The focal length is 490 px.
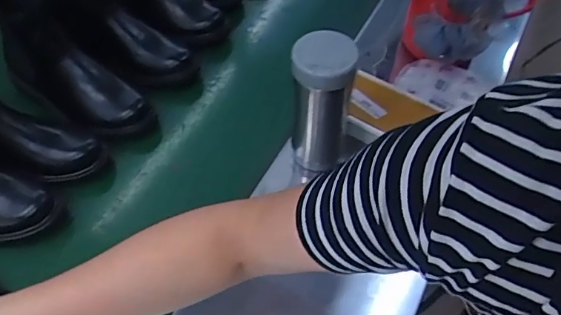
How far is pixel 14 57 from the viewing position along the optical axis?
0.67 metres

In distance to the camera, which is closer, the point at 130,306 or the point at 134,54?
the point at 130,306

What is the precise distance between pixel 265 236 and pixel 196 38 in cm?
45.2

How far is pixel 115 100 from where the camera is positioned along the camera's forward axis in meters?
0.69

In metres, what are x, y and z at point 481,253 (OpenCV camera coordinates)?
(0.101, 0.048, 0.247)

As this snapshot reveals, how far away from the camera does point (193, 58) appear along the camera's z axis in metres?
0.77

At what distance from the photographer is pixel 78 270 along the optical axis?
422 mm

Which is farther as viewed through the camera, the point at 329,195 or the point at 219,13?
the point at 219,13

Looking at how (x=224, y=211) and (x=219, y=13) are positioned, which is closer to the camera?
(x=224, y=211)

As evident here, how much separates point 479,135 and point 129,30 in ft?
1.97

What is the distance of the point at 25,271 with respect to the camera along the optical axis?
610 millimetres

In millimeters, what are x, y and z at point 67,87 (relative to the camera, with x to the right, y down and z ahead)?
(-291, -95, 673)

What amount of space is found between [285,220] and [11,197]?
14.75 inches

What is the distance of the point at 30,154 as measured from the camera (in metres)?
0.63

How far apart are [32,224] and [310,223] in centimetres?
40.4

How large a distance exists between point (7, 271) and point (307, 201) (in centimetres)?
44.4

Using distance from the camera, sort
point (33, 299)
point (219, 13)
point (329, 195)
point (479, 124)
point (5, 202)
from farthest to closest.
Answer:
point (219, 13) → point (5, 202) → point (33, 299) → point (329, 195) → point (479, 124)

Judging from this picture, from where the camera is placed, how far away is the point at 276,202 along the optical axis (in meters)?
0.44

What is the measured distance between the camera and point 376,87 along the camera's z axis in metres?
0.66

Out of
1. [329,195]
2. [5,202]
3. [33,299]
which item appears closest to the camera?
[329,195]

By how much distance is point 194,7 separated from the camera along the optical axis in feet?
2.63

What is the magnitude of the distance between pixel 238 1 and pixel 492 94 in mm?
683

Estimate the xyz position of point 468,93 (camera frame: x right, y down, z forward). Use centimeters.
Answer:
(27.3, -9.4, 71.6)
